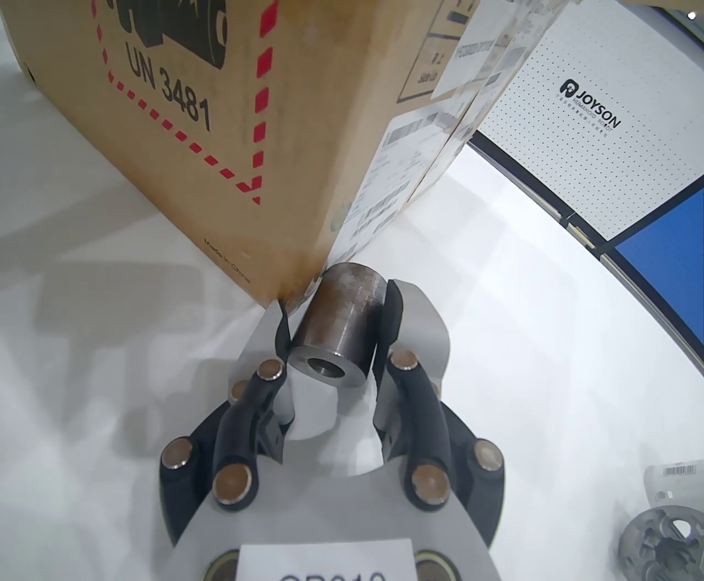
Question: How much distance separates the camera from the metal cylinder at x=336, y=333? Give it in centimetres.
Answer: It's roughly 10.4 centimetres from the lens.

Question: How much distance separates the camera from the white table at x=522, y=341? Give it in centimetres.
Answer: It's roughly 19.9 centimetres from the lens.

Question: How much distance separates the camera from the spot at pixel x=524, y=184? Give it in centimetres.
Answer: It's roughly 192.1 centimetres from the lens.

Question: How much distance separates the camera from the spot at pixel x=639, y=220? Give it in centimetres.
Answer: It's roughly 161.2 centimetres from the lens.

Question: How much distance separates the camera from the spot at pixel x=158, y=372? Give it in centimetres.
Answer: It's roughly 11.9 centimetres from the lens.

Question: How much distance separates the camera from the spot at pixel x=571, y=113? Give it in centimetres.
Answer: It's roughly 157.2 centimetres from the lens.

